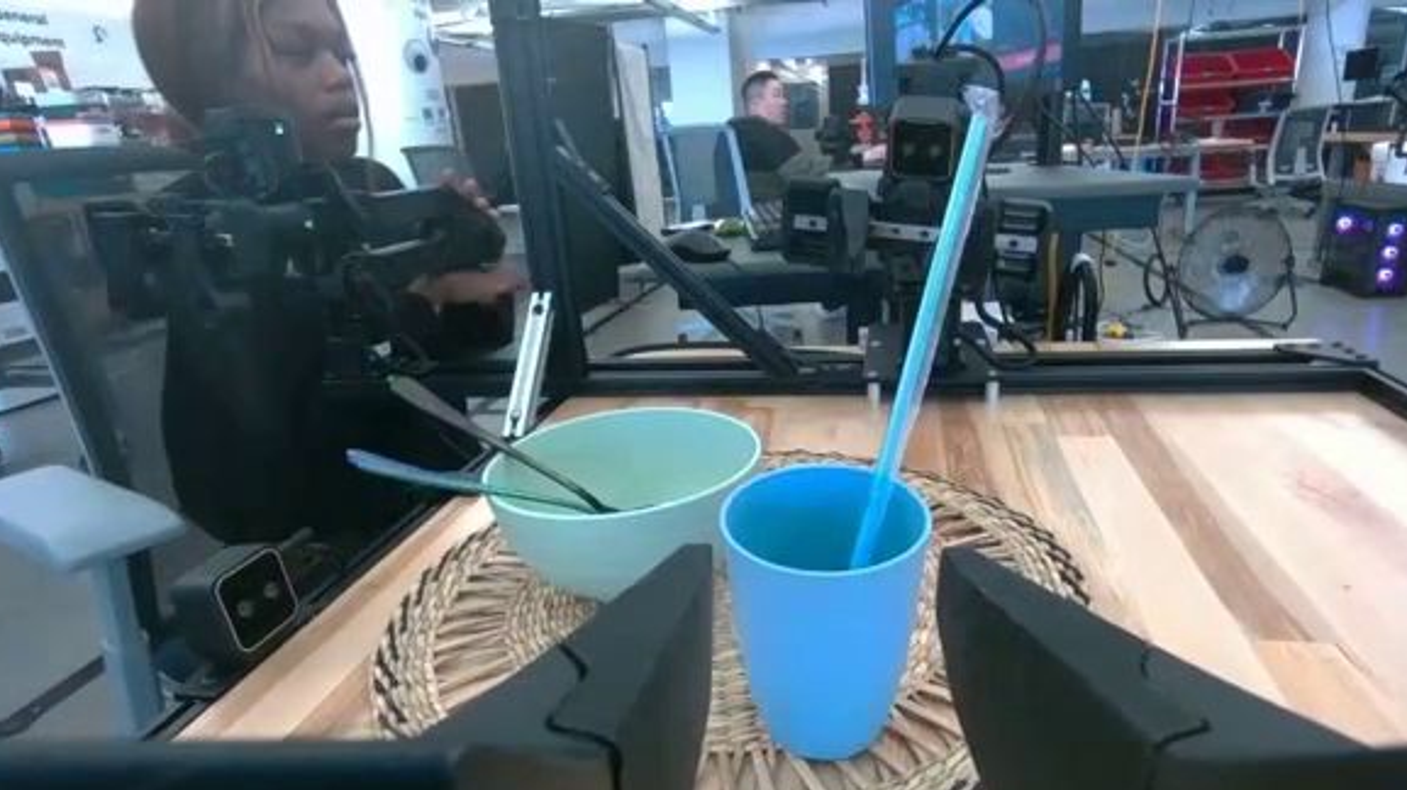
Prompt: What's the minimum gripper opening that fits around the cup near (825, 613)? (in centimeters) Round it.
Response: 7 cm wide.

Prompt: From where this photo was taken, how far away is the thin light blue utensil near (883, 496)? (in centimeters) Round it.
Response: 30 cm or so.

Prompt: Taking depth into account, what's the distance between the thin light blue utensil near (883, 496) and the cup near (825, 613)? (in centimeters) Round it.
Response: Estimated: 5 cm.

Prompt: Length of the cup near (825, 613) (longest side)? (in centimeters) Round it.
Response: Best guess, 12 cm.

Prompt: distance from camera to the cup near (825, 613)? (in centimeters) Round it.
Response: Roughly 27 cm.

